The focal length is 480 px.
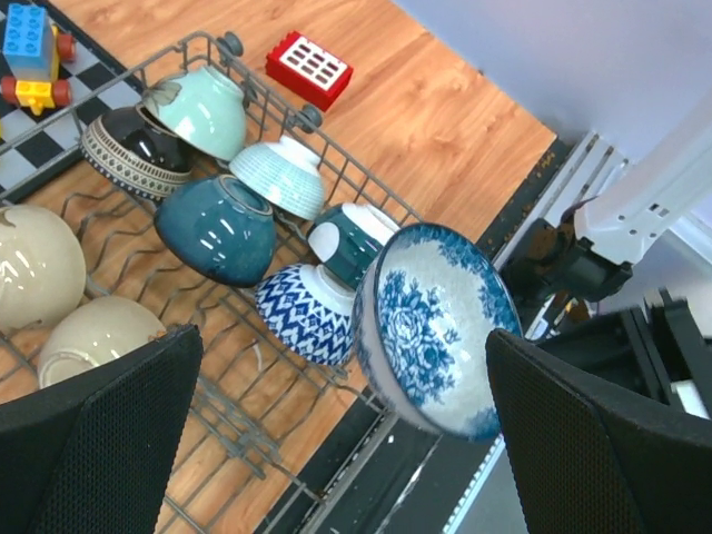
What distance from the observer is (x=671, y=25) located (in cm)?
60.9

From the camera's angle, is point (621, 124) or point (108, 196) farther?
point (621, 124)

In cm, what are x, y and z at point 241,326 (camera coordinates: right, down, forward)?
(-12.2, 6.4, 51.0)

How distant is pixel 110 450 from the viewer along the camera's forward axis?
0.089 m

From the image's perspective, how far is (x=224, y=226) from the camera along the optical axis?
1.402 feet

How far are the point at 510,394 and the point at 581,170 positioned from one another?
2.289ft

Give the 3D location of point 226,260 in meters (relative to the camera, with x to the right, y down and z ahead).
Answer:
(-0.117, -0.005, 0.430)

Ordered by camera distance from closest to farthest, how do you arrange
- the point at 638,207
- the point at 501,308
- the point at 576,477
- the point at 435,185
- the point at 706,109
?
the point at 576,477
the point at 501,308
the point at 706,109
the point at 638,207
the point at 435,185

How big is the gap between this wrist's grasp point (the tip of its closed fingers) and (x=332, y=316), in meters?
0.293

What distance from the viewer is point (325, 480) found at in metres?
0.480

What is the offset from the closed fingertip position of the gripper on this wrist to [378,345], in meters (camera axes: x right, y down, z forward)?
(0.015, 0.017, 0.077)

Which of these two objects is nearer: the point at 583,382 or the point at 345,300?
the point at 583,382

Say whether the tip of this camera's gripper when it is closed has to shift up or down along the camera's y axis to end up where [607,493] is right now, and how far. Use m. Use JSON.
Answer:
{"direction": "down", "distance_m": 0.017}

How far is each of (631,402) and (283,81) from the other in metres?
0.627

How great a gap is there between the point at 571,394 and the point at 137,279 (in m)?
0.489

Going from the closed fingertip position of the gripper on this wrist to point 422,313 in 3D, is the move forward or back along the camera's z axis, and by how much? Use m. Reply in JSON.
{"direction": "forward", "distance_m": 0.153}

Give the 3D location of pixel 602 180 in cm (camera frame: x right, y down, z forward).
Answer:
(37.3, -13.1, 73.6)

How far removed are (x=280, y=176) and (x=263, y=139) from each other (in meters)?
0.148

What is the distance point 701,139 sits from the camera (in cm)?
38.9

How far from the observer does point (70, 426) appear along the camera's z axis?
76 mm

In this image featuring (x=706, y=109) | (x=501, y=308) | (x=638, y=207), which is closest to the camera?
(x=501, y=308)

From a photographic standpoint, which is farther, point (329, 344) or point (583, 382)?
point (329, 344)

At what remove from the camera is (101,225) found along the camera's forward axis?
506mm

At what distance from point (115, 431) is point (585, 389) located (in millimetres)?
91

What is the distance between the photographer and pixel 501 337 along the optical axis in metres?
0.135

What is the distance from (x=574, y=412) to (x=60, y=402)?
93mm

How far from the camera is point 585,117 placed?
0.761 m
